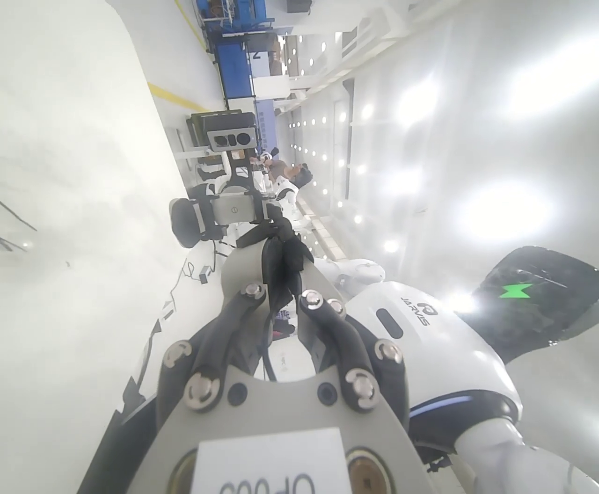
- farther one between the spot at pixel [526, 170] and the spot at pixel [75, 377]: spot at pixel [526, 170]
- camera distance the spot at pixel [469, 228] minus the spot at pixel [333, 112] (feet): -8.3
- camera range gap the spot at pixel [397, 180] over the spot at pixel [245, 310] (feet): 15.5
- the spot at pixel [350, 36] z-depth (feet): 16.0
